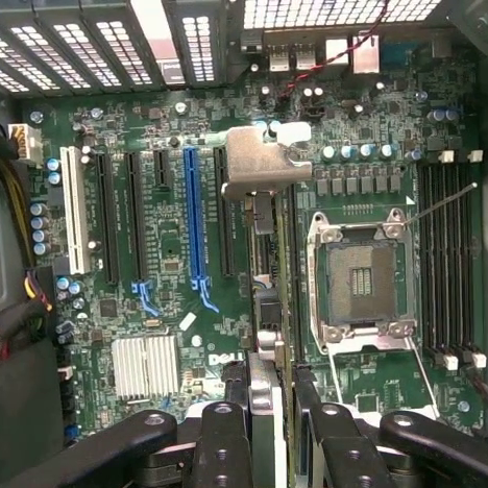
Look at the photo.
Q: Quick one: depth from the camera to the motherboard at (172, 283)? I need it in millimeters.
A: 293 mm
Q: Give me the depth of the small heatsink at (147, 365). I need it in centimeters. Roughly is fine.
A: 29 cm
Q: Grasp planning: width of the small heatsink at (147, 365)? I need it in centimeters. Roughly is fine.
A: 5 cm
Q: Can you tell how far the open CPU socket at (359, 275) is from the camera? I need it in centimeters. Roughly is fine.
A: 29 cm
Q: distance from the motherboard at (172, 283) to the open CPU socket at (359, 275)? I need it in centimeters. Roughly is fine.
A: 13 cm
